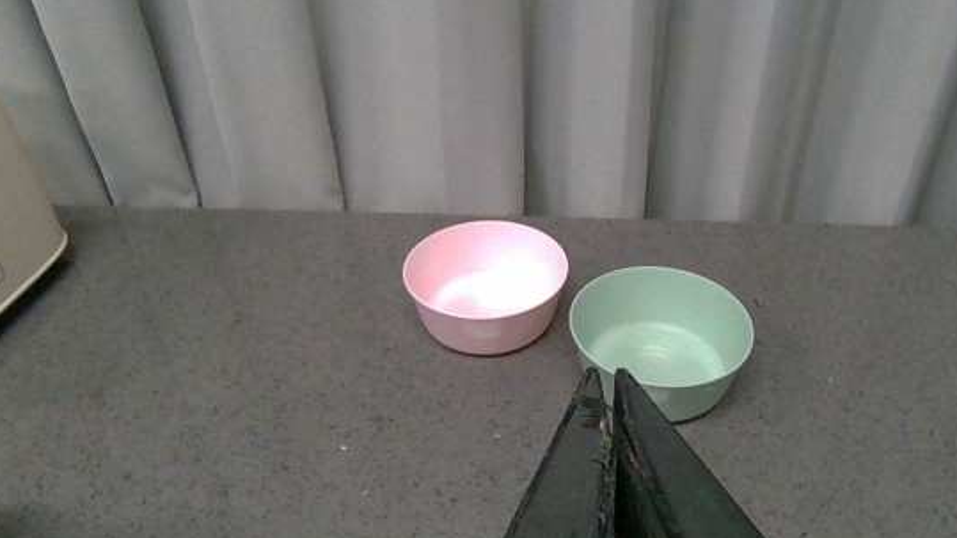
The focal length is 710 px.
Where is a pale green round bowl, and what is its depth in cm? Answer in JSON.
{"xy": [668, 325], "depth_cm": 51.4}
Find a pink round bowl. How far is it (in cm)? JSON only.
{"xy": [483, 281], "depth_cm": 56.7}
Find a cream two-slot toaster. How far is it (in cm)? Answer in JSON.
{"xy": [15, 237], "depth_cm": 53.6}
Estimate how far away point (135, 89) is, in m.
0.600
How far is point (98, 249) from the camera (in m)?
0.621
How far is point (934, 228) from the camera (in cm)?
69.2
